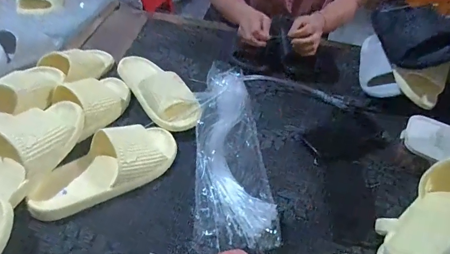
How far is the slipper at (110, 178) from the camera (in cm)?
57.1
